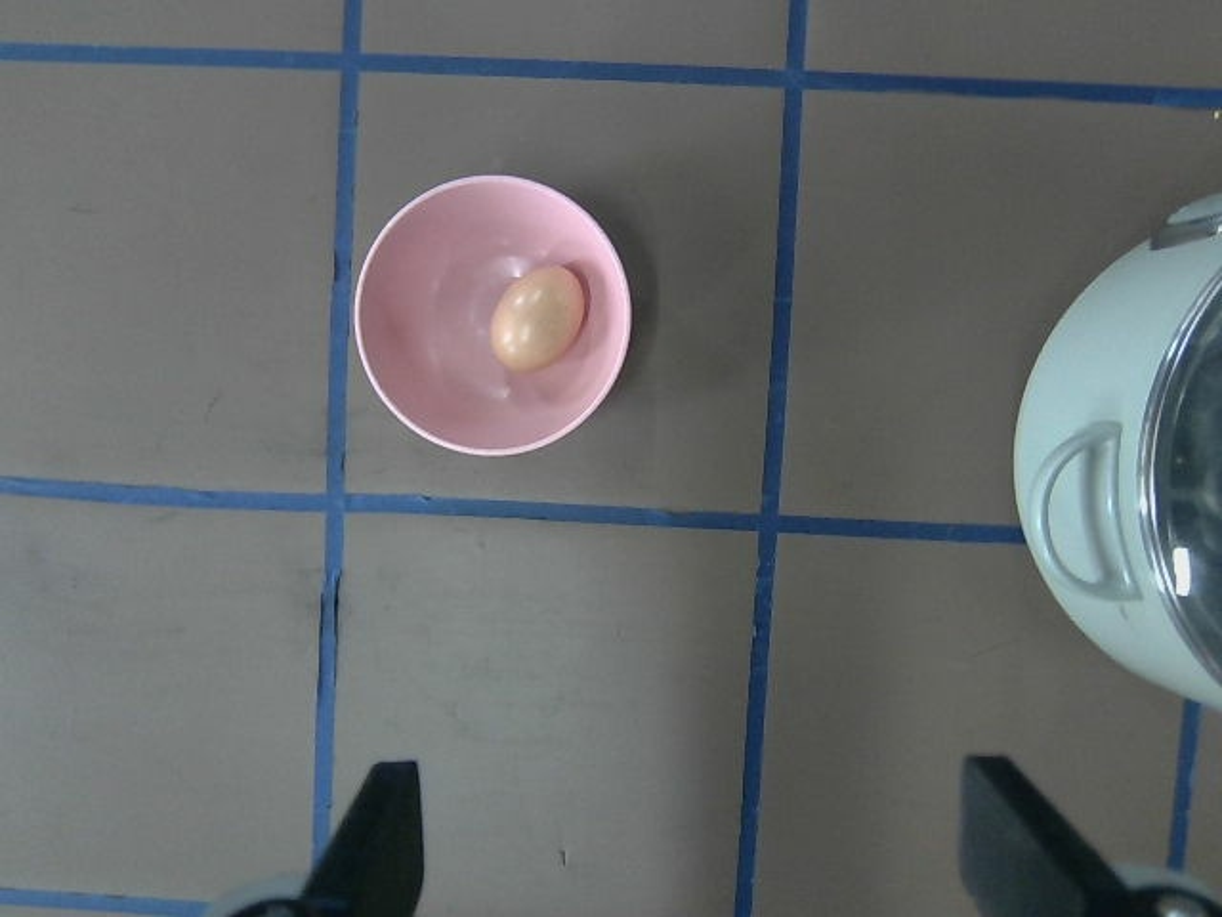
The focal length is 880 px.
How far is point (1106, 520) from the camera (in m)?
0.362
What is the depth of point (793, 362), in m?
0.480
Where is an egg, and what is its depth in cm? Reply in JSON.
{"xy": [541, 310], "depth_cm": 46.2}
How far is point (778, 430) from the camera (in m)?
0.482
